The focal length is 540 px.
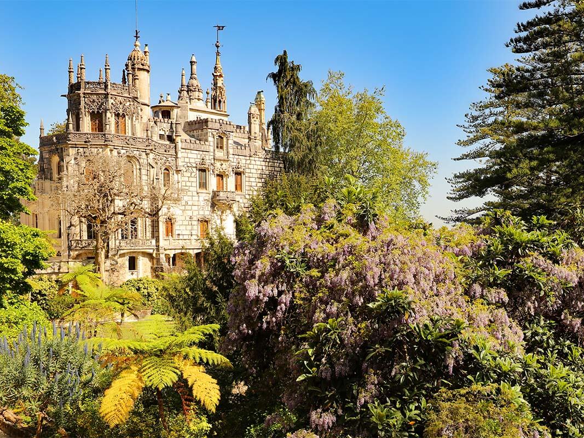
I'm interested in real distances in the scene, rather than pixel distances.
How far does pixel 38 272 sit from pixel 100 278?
16.1ft

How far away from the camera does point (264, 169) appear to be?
44.5 m

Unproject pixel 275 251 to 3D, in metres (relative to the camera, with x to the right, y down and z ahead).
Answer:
(-0.32, 0.62, 10.31)

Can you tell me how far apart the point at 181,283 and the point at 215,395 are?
7.67 m

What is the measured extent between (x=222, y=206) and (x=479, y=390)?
116 feet

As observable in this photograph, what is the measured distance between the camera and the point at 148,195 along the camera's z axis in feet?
113

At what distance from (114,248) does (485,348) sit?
101ft

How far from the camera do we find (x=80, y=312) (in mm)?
17323

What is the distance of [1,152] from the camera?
718 inches

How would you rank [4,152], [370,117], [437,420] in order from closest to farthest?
[437,420] → [4,152] → [370,117]

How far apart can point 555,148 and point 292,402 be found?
18.3m

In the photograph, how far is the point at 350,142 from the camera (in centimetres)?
3896

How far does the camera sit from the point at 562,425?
7768 mm

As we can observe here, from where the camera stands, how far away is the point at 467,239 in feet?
34.6

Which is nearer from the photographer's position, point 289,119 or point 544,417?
point 544,417

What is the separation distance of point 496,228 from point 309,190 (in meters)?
12.0

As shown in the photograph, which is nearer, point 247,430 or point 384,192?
point 247,430

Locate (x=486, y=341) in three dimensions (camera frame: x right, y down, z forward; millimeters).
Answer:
(2834, 1792, 7888)

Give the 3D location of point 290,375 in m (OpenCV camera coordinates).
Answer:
(-0.03, 2.92, 10.16)

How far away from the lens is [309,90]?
3952cm

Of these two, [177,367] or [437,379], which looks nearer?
[437,379]

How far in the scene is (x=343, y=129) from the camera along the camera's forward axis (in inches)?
1502

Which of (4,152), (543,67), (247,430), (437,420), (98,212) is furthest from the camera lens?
(98,212)
